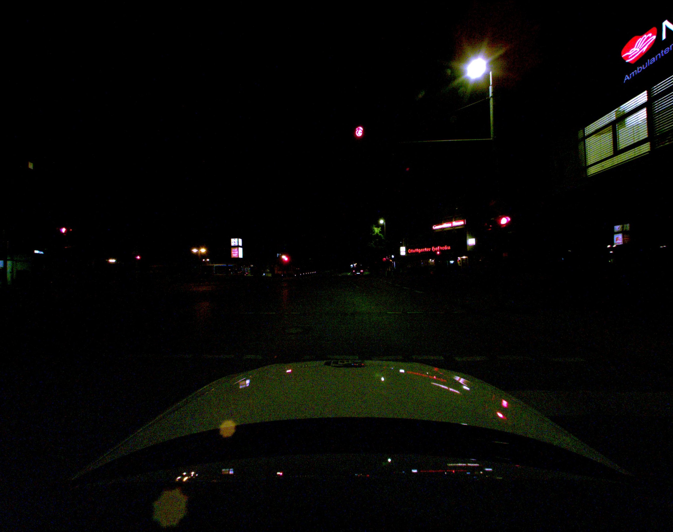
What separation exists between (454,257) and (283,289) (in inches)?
1096

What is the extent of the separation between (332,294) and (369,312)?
6041mm

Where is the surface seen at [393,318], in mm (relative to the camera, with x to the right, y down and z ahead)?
(1512, 1548, 7258)

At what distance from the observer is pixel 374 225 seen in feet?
124

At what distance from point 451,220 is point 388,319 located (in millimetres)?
31668

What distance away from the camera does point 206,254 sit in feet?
96.4

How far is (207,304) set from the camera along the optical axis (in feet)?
37.3

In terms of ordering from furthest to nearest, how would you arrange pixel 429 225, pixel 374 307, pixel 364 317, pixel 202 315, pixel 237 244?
1. pixel 429 225
2. pixel 237 244
3. pixel 374 307
4. pixel 202 315
5. pixel 364 317

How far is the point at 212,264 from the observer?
4969cm

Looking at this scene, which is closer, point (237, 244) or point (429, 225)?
point (237, 244)

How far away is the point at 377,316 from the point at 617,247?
1498 cm

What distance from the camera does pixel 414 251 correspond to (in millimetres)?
39000

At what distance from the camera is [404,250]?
41.8 meters

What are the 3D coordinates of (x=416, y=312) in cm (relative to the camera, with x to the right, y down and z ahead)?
(248, 154, 824)

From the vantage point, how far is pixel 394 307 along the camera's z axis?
9.26 m

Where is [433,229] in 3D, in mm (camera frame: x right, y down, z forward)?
(13425, -5003, 36688)

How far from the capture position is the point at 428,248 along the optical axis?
37.2 m

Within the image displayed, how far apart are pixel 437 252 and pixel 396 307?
23357 millimetres

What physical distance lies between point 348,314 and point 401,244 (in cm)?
4070

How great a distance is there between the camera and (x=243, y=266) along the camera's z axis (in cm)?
5293

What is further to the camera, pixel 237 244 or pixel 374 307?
pixel 237 244

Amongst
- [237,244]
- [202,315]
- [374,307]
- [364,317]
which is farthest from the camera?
[237,244]

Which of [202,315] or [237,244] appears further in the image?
[237,244]
